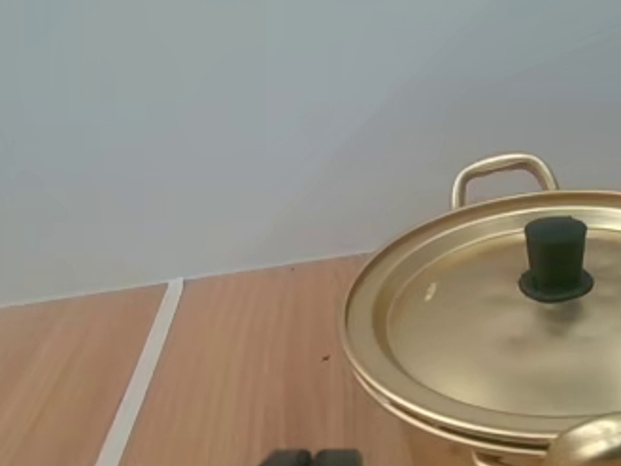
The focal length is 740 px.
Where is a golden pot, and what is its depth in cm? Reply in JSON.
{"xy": [572, 399], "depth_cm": 23.7}
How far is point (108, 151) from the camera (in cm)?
45.2
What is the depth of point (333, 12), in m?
0.416
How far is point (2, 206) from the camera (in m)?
0.468
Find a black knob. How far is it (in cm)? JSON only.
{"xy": [557, 276], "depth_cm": 27.2}
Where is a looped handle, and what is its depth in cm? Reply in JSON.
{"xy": [514, 161], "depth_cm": 36.1}
